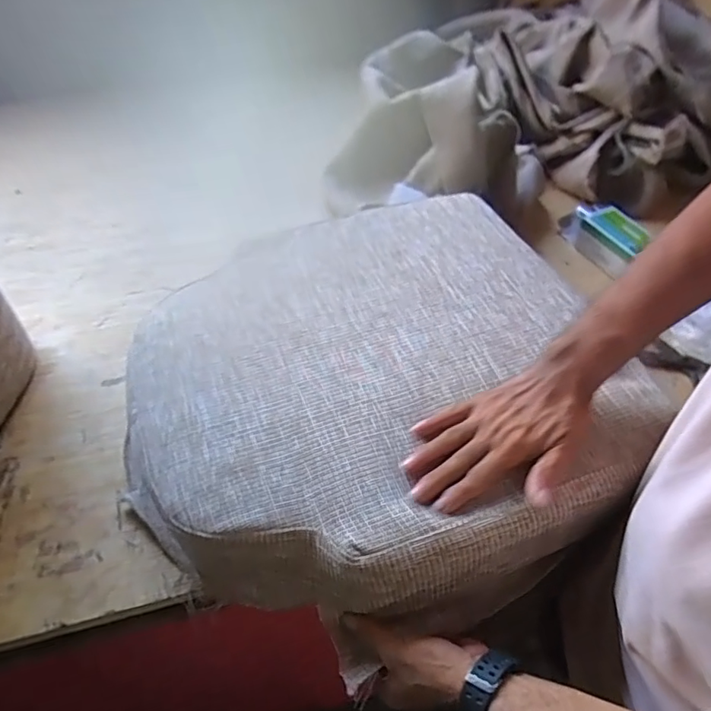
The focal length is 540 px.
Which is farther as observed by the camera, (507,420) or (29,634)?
(29,634)

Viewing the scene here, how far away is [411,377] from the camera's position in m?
0.539

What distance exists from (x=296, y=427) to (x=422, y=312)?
199 millimetres

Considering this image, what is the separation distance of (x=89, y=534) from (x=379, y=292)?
406 mm

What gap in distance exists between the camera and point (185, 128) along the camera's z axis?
1337 millimetres

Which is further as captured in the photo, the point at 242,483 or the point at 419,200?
the point at 419,200

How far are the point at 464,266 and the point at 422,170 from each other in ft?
0.827

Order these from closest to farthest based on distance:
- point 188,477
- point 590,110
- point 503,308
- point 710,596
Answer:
point 710,596, point 188,477, point 503,308, point 590,110

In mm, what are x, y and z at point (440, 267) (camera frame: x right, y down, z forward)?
(106, -100, 660)

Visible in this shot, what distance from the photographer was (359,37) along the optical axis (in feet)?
5.326

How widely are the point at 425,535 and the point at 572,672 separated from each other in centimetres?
23.9

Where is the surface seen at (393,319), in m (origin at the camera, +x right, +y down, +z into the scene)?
(0.045, -0.035, 0.599)

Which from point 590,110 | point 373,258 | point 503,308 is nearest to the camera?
point 503,308

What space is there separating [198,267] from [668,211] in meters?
0.767

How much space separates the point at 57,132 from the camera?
1.205 m

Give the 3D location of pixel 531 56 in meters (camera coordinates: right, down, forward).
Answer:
(0.325, -0.526, 1.036)

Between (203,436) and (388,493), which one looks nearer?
(388,493)

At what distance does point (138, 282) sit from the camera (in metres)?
0.881

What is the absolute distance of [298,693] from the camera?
982 mm

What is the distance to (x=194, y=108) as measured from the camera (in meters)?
1.438

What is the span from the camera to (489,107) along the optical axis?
0.979m

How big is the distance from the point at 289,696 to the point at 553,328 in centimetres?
87.3

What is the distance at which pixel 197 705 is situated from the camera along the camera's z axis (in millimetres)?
954
